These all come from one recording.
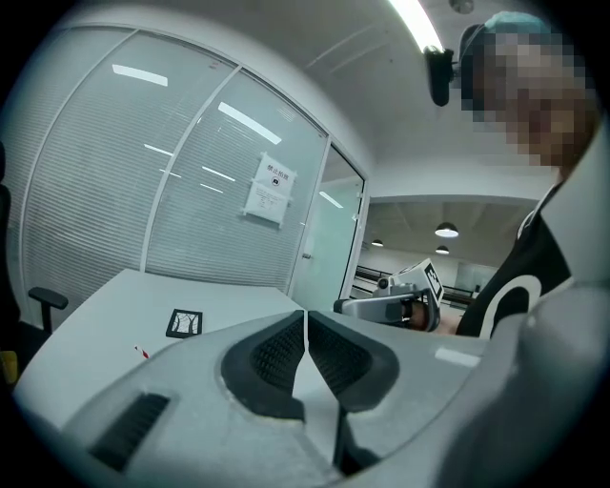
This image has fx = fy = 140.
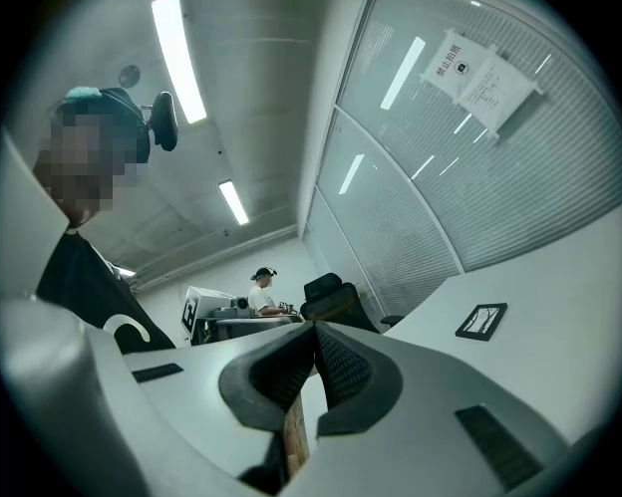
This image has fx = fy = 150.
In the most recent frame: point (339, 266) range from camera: 2375 millimeters.
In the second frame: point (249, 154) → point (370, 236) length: 2438 millimeters.
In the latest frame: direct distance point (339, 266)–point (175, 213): 3663 millimeters.
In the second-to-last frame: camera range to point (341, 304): 148 millimeters.
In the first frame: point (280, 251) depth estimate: 1178 millimeters.
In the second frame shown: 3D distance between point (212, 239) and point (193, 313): 3956 millimeters.
